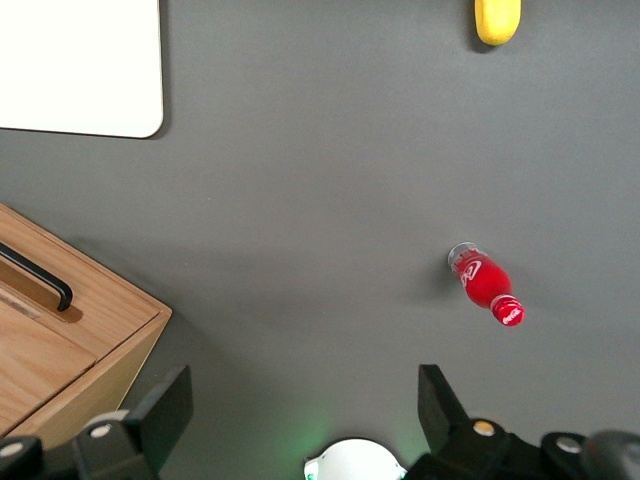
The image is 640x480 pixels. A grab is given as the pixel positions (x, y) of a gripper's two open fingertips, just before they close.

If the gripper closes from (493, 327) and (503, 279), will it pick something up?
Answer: Yes

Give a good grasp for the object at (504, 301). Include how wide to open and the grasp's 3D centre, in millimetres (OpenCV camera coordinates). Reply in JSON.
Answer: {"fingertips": [[482, 311], [518, 292]], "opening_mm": 42, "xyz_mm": [190, 66, 416]}

